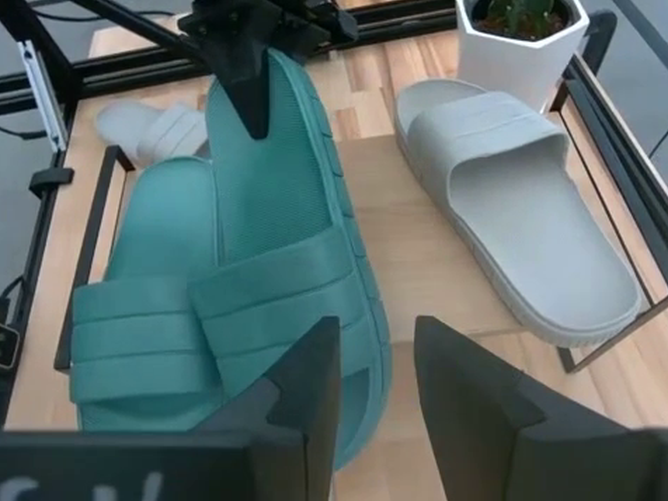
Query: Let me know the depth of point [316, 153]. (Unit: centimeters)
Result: Approx. 24.0 centimeters
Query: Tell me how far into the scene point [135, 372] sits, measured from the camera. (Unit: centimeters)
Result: Approx. 27.2 centimeters
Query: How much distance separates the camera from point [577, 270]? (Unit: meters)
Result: Approx. 0.296 meters
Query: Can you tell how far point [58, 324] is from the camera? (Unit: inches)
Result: Approx. 20.5 inches
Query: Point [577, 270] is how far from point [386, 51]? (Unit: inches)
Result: Approx. 20.4 inches
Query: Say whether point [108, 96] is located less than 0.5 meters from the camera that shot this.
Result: No
